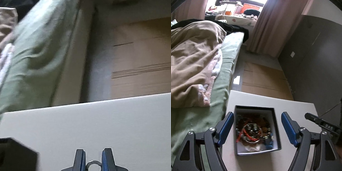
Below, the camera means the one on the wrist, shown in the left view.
**For this image, determine the depth of the white counter located at 158,131. Report lengths in mm. No need to be exact. Use a full sentence.**
The distance from the camera to the white counter located at 158,131 comes out to 179 mm.

**Figure out whether point 51,19 or point 115,26 is nearer the camera. Use a full sentence.**
Checking point 115,26 against point 51,19, the one with less depth is point 51,19.

**Point 21,109 — depth? Report lengths in mm. No need to be exact. Use a full sentence.**
Point 21,109 is at a depth of 396 mm.

**How far is point 46,20 from me, looking through this camera? Report lengths in mm. No need to be exact. Use a full sentence.**
From the viewpoint of this photo, point 46,20 is 610 mm away.

**Measure how far point 21,109 and the white counter located at 158,131 are from each other. Report lengths in mm. No need to be exact. Use a full sentence.**
The white counter located at 158,131 lies at a distance from point 21,109 of about 326 mm.

**Compute the depth of point 145,57 in camera coordinates. Report lengths in mm. No need to be exact. Use a full sentence.**
In camera coordinates, point 145,57 has a depth of 876 mm.

**Length of the straight line joining point 145,57 and point 51,19? Report lengths in mm. No need to be exact. Use a full sentence.**
The segment joining point 145,57 and point 51,19 has a length of 523 mm.

